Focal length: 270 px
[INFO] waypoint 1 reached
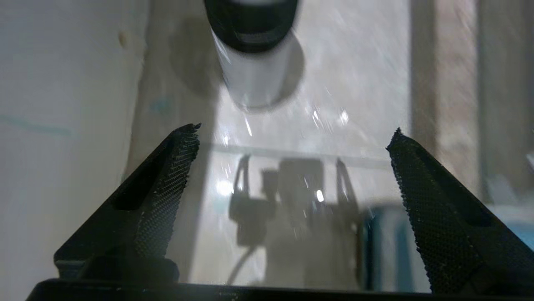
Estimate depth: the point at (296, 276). Somewhere near 25.2 centimetres.
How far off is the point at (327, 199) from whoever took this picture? Roughly 25.9 centimetres from the viewpoint.
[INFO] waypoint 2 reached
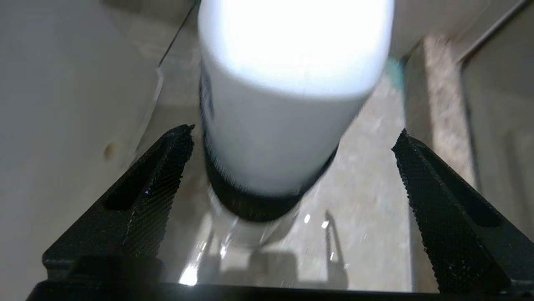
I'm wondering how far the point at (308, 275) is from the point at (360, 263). I'd say 4.9 centimetres.
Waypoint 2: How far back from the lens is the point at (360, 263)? 23.5 centimetres from the camera.
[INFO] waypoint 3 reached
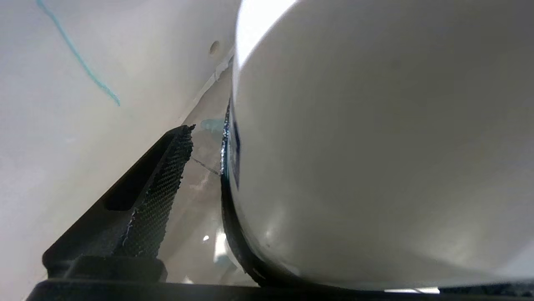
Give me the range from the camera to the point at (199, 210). 21.9 centimetres, roughly.
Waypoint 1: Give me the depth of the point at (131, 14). Estimated at 27.2 centimetres.
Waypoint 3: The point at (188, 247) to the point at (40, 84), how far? approx 14.0 centimetres
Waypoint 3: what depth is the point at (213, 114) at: 25.6 centimetres.
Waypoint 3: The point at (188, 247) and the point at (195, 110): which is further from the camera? The point at (195, 110), by depth.
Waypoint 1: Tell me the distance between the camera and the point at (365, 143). Approximately 26.4 centimetres.
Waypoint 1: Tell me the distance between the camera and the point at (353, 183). Somewhere near 26.0 centimetres.
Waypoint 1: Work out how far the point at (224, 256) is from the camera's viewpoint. Roughly 25.3 centimetres.
